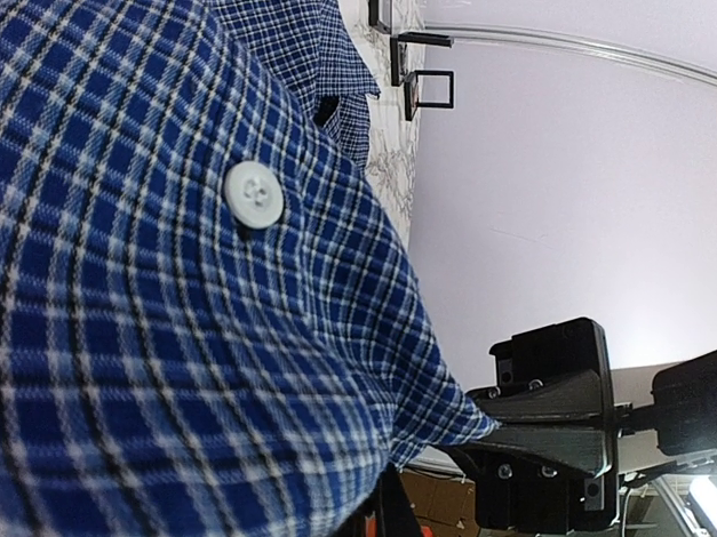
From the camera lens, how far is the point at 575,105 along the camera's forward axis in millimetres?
702

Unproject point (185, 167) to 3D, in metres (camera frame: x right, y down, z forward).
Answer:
(-0.025, -0.015, 0.052)

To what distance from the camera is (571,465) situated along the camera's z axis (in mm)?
117

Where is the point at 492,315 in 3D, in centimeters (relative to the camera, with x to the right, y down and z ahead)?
(28.5, 10.0, 78.4)

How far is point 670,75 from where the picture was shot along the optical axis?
0.62m

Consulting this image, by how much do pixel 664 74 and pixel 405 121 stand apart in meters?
0.67

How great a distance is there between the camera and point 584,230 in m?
0.72

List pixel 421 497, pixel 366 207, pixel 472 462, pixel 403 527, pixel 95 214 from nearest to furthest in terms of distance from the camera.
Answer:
pixel 95 214
pixel 403 527
pixel 366 207
pixel 472 462
pixel 421 497

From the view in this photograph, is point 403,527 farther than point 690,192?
No

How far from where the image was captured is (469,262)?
0.79 metres

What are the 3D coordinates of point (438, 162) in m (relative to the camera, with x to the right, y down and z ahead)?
(0.170, -0.226, 0.793)

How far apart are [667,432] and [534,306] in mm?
699

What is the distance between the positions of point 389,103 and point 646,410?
18.23 inches

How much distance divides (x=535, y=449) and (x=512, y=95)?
811 mm

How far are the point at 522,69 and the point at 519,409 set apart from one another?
2.756ft

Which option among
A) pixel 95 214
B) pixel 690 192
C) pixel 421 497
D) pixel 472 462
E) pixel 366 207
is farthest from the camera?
pixel 421 497

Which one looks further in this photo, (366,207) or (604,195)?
(604,195)

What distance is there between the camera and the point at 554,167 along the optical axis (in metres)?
0.73

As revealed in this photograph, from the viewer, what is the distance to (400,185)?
0.63m

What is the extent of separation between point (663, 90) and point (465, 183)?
21.75 inches

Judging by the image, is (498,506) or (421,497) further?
(421,497)

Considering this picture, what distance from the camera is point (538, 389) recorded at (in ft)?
0.42

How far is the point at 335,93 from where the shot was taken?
0.821ft
